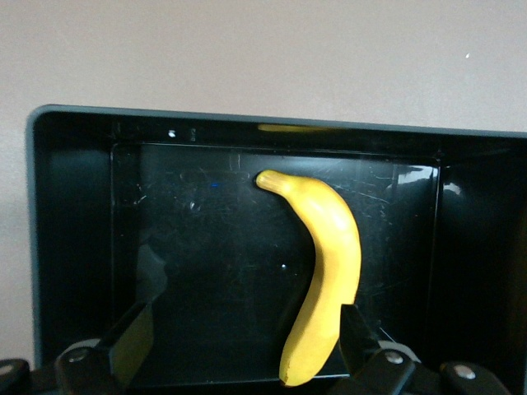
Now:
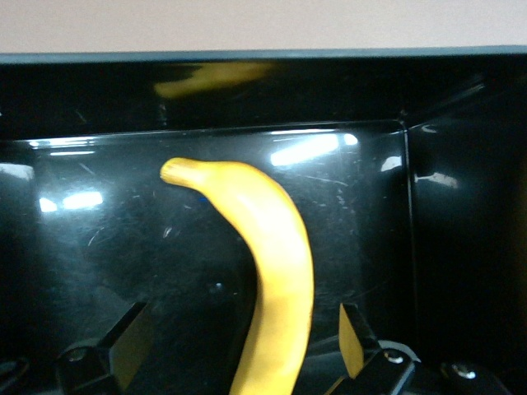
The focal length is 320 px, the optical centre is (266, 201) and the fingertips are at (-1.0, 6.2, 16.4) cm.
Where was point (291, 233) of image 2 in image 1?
[350, 237]
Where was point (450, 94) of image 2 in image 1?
[481, 150]
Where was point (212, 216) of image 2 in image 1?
[287, 215]
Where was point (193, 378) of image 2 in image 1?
[257, 332]
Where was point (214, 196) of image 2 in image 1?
[296, 202]
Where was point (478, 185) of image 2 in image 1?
[495, 207]
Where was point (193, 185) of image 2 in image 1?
[280, 192]
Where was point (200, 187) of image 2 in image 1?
[286, 194]
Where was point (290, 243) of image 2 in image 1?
[348, 243]
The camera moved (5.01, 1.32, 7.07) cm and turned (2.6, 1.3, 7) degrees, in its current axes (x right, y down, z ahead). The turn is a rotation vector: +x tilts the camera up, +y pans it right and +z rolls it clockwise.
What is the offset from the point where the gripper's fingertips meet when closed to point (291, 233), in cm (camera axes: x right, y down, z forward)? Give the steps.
Same point in image 1: (350, 237)
Lens distortion: small
With the camera's turn undone = (350, 237) rotated by (-2.6, -1.3, -7) degrees = (347, 241)
Disparity in x = 347 - 291 = 56 px
Pixels from centre = 347 - 266 = 81 px
Depth = (focal length * move right - pixels from centre * move ahead) / disparity = (320 * 5.01 - 81 * 7.07) / 56 = (1603.2 - 572.67) / 56 = 1030.53 / 56 = 18.4 cm
Right of the camera = (x - centre x) * depth / focal length = (291 - 266) * 18.4 / 320 = 1.4 cm
Down from the camera = (y - centre y) * depth / focal length = (233 - 201) * 18.4 / 320 = 1.8 cm
From the fingertips = (right, down, depth) - fingertips = (1.4, 1.8, 18.4) - (-1.0, 6.2, 16.4) = (2.4, -4.4, 2.0) cm
Is that point where the fingertips would close? no
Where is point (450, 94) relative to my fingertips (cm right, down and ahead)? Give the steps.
Same point in image 1: (481, 150)
Lens distortion: small
With the camera's turn undone = (481, 150) rotated by (-2.6, -1.3, -7) degrees = (462, 141)
Disparity in y = 141 - 94 = 47 px
Pixels from centre = 141 - 201 = -60 px
Depth = (focal length * move down - pixels from centre * move ahead) / disparity = (320 * 1.32 - (-60) * 7.07) / 47 = (422.4 - (-424.2)) / 47 = 846.6 / 47 = 18.0 cm
Right of the camera ~ 10.5 cm
Down from the camera ~ -6.1 cm
From the fingertips = (right, down, depth) - fingertips = (10.5, -6.1, 18.0) - (-1.0, 6.2, 16.4) = (11.5, -12.3, 1.6) cm
Is that point where the fingertips would close? no
